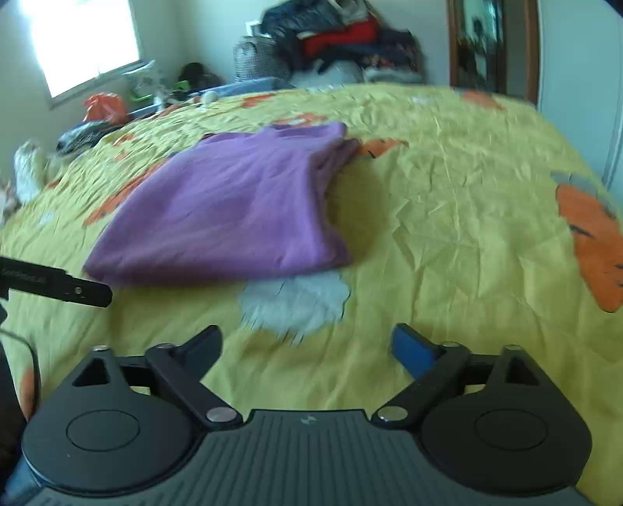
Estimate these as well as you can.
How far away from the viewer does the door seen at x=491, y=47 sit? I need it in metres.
It's roughly 2.50 metres from the lens.
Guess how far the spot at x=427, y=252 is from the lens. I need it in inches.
Around 8 inches.
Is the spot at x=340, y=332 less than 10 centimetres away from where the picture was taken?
Nope
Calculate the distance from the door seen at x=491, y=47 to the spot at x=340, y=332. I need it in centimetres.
Close to 444 centimetres.
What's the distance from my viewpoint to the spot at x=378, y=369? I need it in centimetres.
Roughly 15 centimetres.
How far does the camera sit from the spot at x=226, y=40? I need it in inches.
Around 87 inches.
